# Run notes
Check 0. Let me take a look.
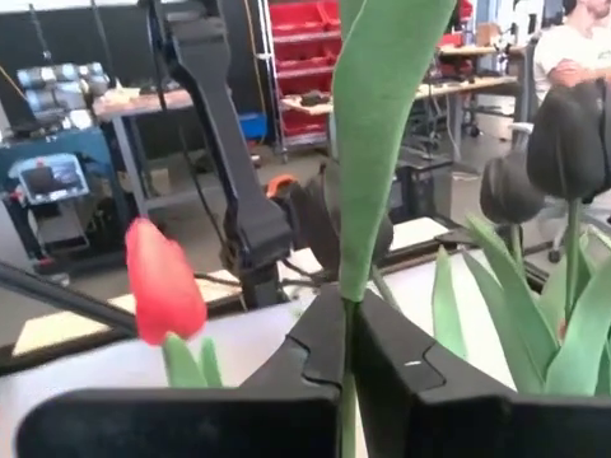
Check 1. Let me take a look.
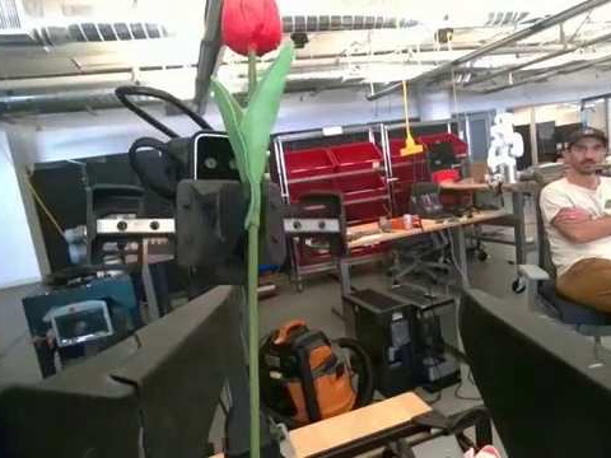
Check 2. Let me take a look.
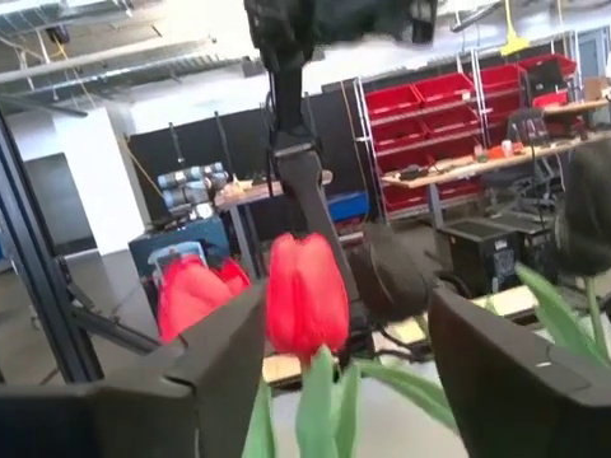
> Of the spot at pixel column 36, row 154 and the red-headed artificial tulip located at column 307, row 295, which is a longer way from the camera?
The spot at pixel column 36, row 154, it's more distant.
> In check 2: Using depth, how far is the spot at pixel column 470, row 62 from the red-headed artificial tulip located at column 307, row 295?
About 4.814 m.
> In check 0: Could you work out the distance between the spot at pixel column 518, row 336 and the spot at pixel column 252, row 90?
4.357 m
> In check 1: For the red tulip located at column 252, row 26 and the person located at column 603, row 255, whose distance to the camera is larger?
the person
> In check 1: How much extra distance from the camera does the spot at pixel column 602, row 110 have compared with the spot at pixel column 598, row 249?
Approximately 2.987 m.
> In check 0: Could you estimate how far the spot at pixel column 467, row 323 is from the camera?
The spot at pixel column 467, row 323 sits about 0.529 m away.
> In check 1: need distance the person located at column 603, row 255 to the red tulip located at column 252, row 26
Around 2.173 m, point to point.
